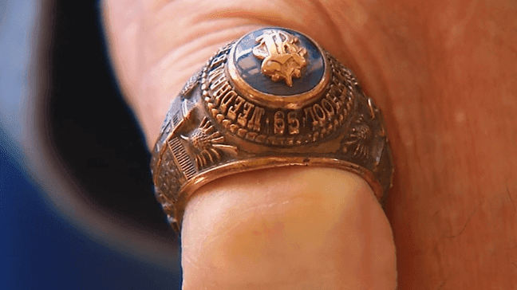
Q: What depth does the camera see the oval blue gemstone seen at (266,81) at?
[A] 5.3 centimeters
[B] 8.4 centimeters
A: [B]
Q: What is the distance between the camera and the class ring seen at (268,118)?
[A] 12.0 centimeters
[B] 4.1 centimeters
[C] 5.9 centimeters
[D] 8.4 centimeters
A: [D]
